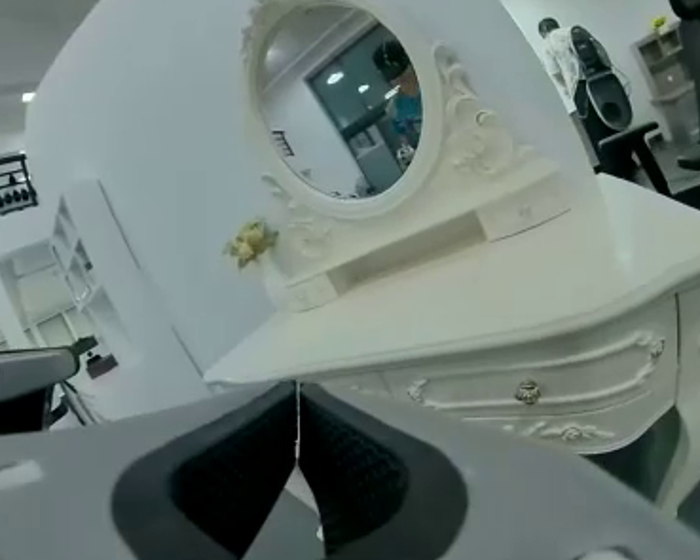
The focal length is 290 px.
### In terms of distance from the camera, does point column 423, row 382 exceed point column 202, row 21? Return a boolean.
False

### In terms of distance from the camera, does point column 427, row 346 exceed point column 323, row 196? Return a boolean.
False

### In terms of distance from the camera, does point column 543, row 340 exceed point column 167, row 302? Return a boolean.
False

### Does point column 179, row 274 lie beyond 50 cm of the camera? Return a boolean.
True

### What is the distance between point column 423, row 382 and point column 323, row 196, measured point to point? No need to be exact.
~56 cm.

